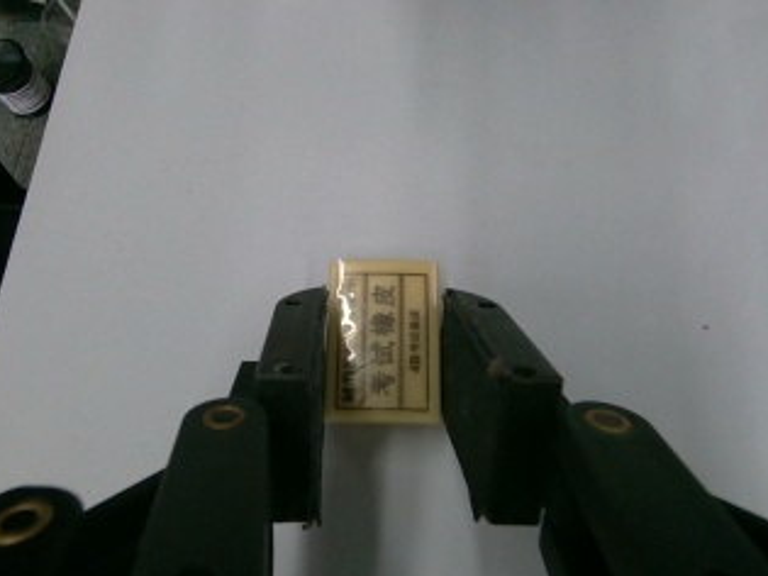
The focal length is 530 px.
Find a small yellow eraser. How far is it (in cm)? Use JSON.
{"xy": [384, 301], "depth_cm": 9.1}
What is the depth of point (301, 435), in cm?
7.0
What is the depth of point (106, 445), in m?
0.115
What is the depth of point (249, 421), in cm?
6.6
